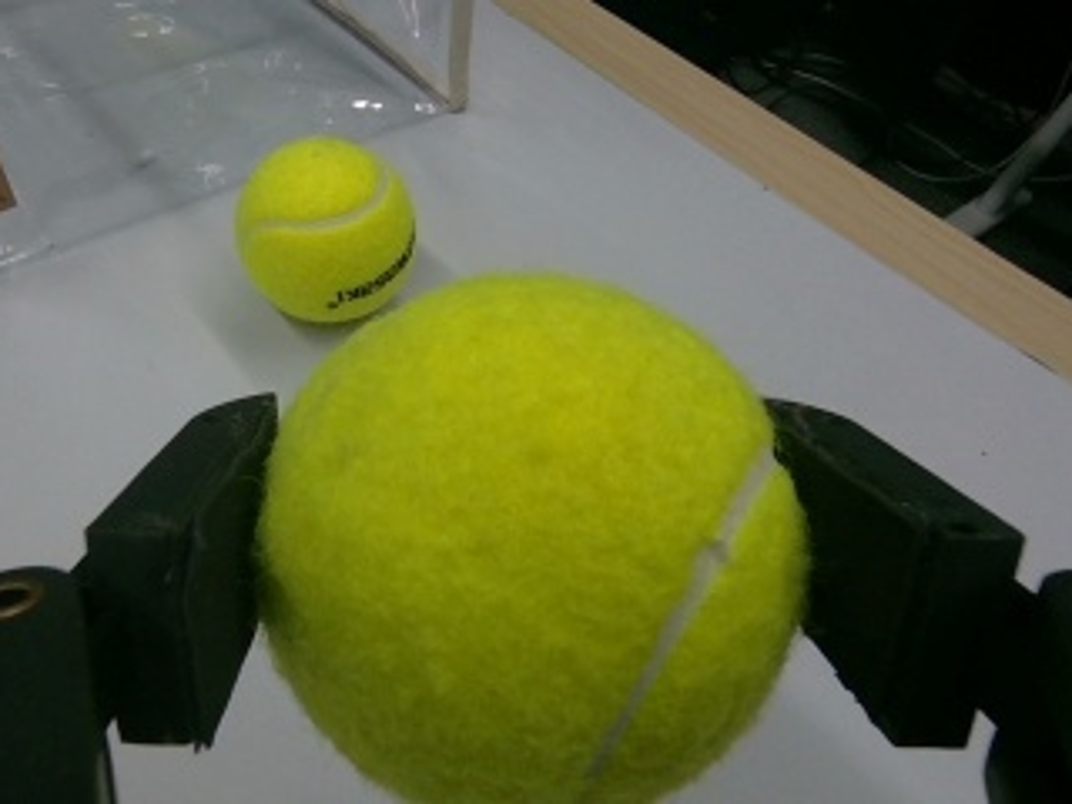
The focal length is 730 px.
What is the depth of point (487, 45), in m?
0.43
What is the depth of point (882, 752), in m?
0.21
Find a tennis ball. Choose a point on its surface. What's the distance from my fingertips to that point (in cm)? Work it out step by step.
Where the fingertips would meet: at (512, 443), depth ≈ 11.2 cm
Tennis ball: at (530, 524), depth ≈ 6.8 cm
Ahead = object depth − fingertip depth = 6.8 − 11.2 = -4.4 cm
Right of the fingertips ≈ -0.2 cm
Down from the fingertips ≈ 0.5 cm
Straight-line distance = √(ahead² + right² + down²) = √((-4.4)² + (-0.2)² + 0.5²) = 4.4 cm
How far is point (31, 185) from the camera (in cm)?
32.1
